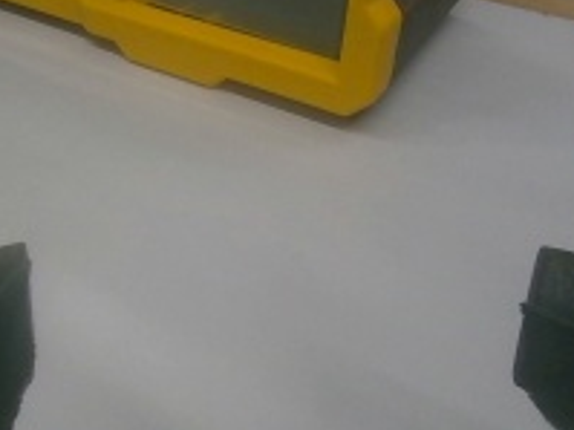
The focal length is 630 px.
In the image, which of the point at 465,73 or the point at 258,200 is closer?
the point at 258,200

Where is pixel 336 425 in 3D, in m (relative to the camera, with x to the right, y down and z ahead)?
(0.013, 0.058, 0.173)

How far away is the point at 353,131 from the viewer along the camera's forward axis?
277 millimetres

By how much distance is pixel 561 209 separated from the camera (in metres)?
0.248

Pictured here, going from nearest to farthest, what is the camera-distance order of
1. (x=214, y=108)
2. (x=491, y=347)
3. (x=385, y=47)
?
(x=491, y=347) < (x=385, y=47) < (x=214, y=108)

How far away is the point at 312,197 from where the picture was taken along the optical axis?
0.797 ft

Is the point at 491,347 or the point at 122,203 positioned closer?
the point at 491,347

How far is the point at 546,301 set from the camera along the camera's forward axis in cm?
8.9

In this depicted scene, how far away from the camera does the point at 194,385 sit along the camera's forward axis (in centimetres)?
17.9

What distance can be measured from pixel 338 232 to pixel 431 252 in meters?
0.032

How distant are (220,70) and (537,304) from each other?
22.0cm

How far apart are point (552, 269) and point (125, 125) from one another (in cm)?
21.5

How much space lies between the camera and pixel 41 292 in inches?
7.80

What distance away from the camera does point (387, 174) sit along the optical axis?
25.7 centimetres

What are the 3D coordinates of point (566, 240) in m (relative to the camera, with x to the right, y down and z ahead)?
(0.098, 0.010, 0.234)

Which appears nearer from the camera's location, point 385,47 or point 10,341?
point 10,341

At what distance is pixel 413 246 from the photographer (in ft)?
0.747

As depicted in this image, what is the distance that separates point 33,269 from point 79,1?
160 millimetres

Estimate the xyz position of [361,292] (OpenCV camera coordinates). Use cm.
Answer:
(2.4, 2.6, 21.0)

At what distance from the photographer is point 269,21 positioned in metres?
0.276

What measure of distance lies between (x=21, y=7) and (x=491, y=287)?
0.291m

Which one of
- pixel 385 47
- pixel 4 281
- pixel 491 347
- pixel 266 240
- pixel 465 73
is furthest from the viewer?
pixel 465 73

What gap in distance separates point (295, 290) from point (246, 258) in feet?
0.069
